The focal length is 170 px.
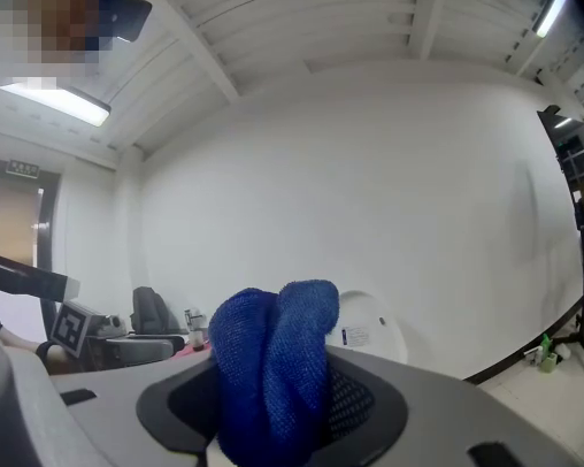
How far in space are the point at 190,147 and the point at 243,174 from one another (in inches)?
28.20

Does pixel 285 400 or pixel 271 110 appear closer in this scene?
pixel 285 400

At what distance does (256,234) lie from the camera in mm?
1122

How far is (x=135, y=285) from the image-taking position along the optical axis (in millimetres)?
1188

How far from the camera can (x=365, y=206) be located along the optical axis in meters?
1.01

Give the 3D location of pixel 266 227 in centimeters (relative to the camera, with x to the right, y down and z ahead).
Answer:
(-16.6, -4.2, 111.5)

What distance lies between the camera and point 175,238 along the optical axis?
1274 millimetres

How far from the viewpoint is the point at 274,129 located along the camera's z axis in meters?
1.21

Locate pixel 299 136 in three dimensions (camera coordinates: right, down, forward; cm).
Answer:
(6.2, -68.4, 116.1)

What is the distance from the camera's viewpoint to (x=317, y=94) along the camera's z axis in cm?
120.2

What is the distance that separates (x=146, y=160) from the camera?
1.56m

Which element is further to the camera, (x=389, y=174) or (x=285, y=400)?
(x=389, y=174)

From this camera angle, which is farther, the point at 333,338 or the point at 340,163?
the point at 340,163

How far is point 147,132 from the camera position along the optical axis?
4.512 ft

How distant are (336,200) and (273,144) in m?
0.61

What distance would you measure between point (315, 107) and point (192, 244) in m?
1.41

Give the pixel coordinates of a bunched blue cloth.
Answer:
(273, 370)

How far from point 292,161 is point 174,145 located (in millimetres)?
1307
